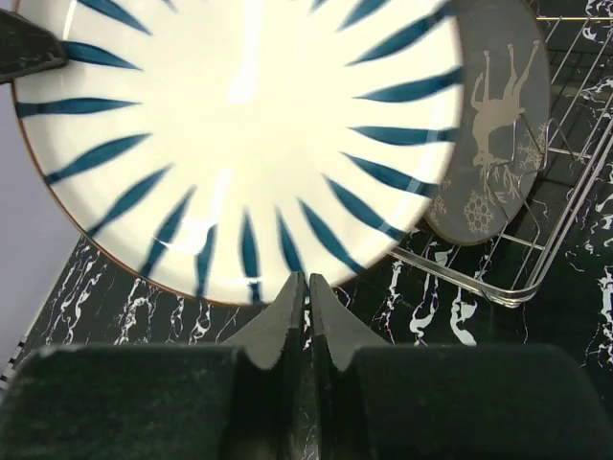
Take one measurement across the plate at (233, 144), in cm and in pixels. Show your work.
Physical size: about 21.1 cm
Edges: (31, 151), (451, 151)
Apparent size = 451 - 31 = 420 px
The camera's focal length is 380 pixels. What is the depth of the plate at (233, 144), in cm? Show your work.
Distance = focal length * physical size / apparent size = 380 * 21.1 / 420 = 19.1 cm
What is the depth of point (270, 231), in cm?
20.2
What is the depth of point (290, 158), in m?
0.196
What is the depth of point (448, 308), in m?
0.380
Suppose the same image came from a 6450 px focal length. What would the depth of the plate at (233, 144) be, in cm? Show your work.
Distance = focal length * physical size / apparent size = 6450 * 21.1 / 420 = 324.0 cm
